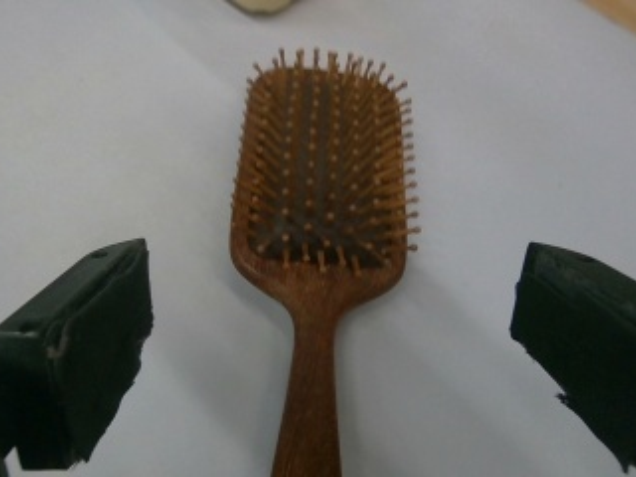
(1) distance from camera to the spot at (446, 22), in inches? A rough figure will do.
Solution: 11
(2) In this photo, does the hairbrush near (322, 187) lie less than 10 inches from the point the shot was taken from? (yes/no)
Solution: Yes
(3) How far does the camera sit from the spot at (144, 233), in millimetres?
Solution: 199
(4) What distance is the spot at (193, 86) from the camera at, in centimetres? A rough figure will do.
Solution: 24
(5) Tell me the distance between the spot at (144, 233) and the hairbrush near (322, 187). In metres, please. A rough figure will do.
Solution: 0.09
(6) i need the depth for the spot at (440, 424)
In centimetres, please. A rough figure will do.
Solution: 19
